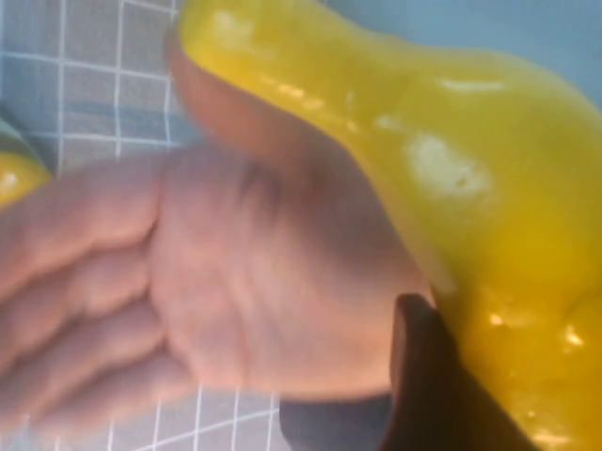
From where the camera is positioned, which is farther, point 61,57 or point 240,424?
point 240,424

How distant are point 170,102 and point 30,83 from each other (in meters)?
0.11

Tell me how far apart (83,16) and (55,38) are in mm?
35

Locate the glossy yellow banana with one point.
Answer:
[470,160]

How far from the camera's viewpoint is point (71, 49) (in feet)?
1.33

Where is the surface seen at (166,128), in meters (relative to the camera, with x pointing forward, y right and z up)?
(0.456, -0.106, 0.087)

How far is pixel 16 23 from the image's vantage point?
378 millimetres

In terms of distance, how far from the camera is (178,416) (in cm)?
46.8

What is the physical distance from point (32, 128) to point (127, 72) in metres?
0.09

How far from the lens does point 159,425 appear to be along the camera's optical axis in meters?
0.46

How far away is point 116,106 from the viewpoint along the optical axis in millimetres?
428

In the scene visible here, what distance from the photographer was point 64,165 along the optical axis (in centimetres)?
41.1

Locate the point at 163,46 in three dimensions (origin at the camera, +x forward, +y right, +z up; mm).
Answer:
(468, -111, 156)

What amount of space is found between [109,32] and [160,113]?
0.225ft

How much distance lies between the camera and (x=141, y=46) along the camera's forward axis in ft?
1.48

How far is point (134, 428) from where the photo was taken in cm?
44.5
